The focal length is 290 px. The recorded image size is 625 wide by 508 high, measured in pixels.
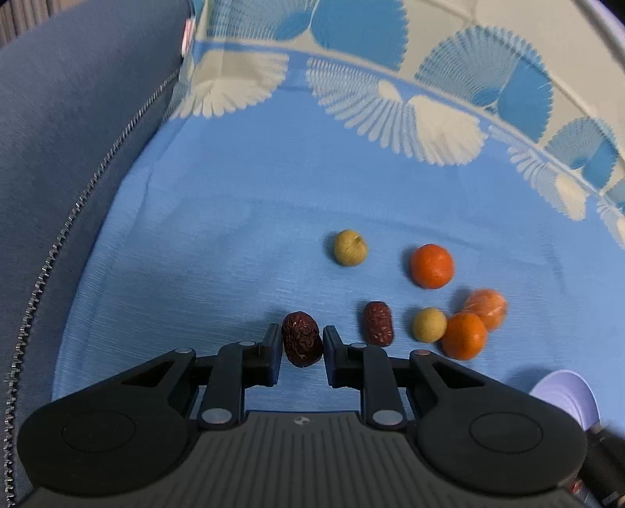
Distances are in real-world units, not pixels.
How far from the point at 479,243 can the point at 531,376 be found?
0.148 meters

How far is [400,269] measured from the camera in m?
0.233

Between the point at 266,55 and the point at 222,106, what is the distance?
0.097m

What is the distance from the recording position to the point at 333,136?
29.8cm

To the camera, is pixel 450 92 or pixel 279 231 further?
pixel 450 92

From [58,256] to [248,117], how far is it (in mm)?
245

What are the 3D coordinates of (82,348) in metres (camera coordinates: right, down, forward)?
(-0.158, 0.062, 0.155)

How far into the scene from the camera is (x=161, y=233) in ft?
0.682

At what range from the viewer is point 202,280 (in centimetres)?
19.9

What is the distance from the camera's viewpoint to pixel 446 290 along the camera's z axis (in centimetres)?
23.1

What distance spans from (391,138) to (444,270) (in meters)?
0.180

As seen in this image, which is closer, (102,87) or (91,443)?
(91,443)

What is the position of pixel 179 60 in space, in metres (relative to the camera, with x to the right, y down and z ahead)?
(-0.156, -0.250, 0.274)

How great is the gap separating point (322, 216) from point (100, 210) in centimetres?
19.2

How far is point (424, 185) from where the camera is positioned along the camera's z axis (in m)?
0.284

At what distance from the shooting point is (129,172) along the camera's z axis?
0.225 m

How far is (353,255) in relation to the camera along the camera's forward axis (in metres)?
0.212

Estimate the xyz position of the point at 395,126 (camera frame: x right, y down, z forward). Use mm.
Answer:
(114, -168, 321)

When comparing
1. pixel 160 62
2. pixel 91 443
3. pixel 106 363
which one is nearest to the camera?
pixel 91 443

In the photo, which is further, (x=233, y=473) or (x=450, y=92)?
(x=450, y=92)

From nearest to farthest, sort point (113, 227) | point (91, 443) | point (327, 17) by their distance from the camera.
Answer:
point (91, 443)
point (113, 227)
point (327, 17)

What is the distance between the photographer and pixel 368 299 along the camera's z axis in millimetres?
216

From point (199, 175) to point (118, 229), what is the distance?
8.8cm
